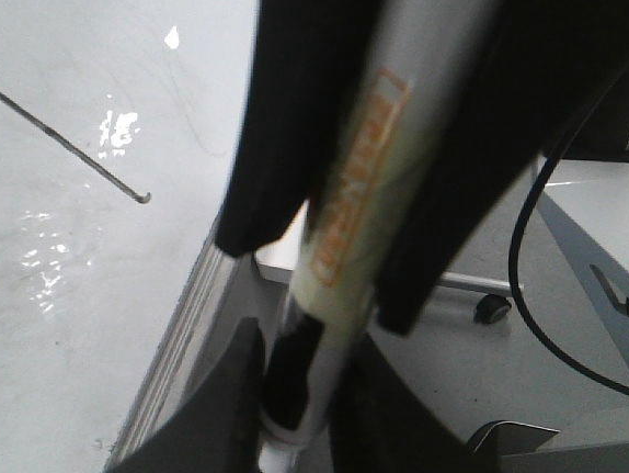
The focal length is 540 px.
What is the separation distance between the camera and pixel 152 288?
9.60 inches

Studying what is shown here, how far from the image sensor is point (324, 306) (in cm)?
8.2

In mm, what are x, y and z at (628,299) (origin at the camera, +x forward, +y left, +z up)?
(415, -233, -46)

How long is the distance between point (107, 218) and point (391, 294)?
19.2 centimetres

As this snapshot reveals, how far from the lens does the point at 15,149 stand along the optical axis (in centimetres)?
22.1

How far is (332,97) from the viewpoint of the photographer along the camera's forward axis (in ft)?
0.231

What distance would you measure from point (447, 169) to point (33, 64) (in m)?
0.229

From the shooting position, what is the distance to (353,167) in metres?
0.071

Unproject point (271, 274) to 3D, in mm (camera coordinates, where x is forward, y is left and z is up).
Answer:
(448, 36, -32)

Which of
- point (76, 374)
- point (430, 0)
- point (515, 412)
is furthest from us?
point (515, 412)

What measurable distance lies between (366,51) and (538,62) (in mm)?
20

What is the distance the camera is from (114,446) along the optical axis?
0.217 m

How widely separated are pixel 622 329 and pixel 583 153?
0.474 feet

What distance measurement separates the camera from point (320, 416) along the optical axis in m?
0.096

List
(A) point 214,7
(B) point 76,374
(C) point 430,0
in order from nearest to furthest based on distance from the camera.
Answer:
(C) point 430,0 < (B) point 76,374 < (A) point 214,7

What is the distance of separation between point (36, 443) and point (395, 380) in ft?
0.550

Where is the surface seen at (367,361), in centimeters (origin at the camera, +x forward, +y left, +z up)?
(9.4, -0.9, -2.1)

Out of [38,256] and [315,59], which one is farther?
[38,256]

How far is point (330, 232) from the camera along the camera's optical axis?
0.076 meters

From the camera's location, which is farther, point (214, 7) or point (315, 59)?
point (214, 7)

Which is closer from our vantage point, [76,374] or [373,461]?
[373,461]

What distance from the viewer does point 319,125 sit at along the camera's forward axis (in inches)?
2.86

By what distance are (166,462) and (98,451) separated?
17.1 cm
